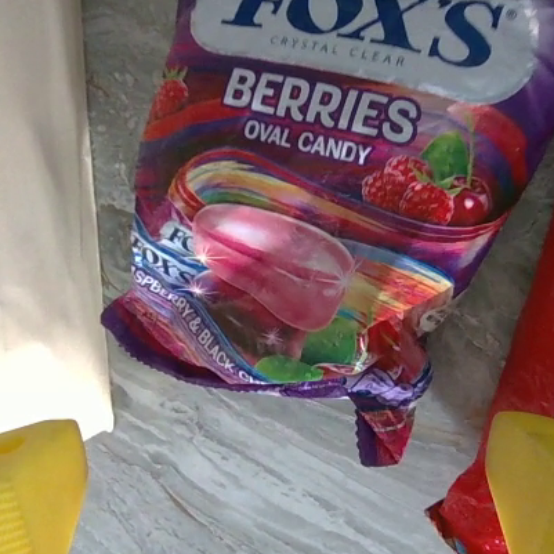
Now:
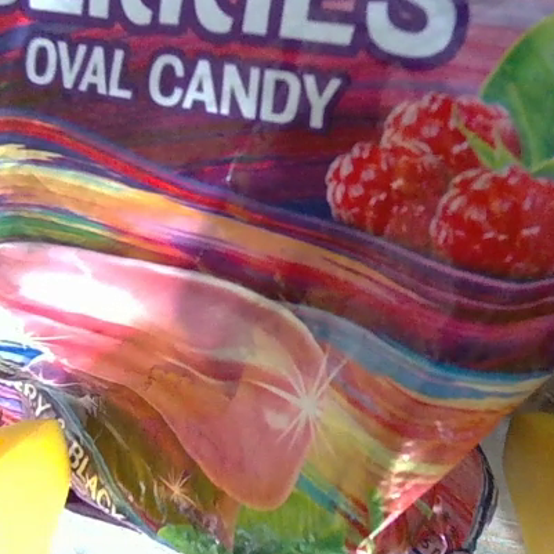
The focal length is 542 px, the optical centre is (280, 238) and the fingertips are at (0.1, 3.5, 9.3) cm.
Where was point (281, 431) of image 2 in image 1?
[330, 296]
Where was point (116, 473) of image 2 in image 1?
[232, 340]
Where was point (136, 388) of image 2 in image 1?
[251, 291]
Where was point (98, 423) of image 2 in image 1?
[223, 316]
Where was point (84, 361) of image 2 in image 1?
[229, 273]
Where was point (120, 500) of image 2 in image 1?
[233, 354]
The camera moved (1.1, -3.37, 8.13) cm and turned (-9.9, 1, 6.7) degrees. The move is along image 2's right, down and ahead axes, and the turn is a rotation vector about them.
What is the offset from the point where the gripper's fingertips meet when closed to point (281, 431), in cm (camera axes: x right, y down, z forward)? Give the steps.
Same point in image 1: (330, 296)
Lens distortion: small
With the camera's turn undone = (330, 296) rotated by (9.9, -1, -6.7) degrees = (321, 197)
Disparity in y = 197 - 431 = -234 px
Pixels from centre = 197 - 238 = -41 px
Depth = (focal length * move down - pixels from centre * move ahead) / disparity = (542 * (-3.37) - (-41) * 8.13) / (-234) = (-1826.54 - (-333.33)) / (-234) = -1493.21 / (-234) = 6.4 cm
Right of the camera = (x - centre x) * depth / focal length = (281 - 280) * 6.4 / 542 = 0.0 cm
Down from the camera = (y - centre y) * depth / focal length = (431 - 238) * 6.4 / 542 = 2.3 cm
From the fingertips = (right, down, depth) - fingertips = (0.0, 2.3, 6.4) - (0.1, 3.5, 9.3) = (-0.1, -1.2, -2.9) cm
If I closed now, would that point be between the fingertips? no
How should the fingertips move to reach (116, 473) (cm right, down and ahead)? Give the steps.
Same point in image 1: (232, 340)
Lens distortion: small
With the camera's turn undone = (232, 340) rotated by (9.9, -1, -6.7) degrees = (230, 251)
Disparity in y = 251 - 473 = -222 px
Pixels from centre = 251 - 238 = 13 px
Depth = (focal length * move down - pixels from centre * move ahead) / disparity = (542 * (-3.37) - 13 * 8.13) / (-222) = (-1826.54 - 105.69) / (-222) = -1932.23 / (-222) = 8.7 cm
Right of the camera = (x - centre x) * depth / focal length = (116 - 280) * 8.7 / 542 = -2.6 cm
Down from the camera = (y - centre y) * depth / focal length = (473 - 238) * 8.7 / 542 = 3.8 cm
From the fingertips = (right, down, depth) - fingertips = (-2.6, 3.8, 8.7) - (0.1, 3.5, 9.3) = (-2.7, 0.3, -0.6) cm
If I closed now, would that point be between the fingertips? maybe
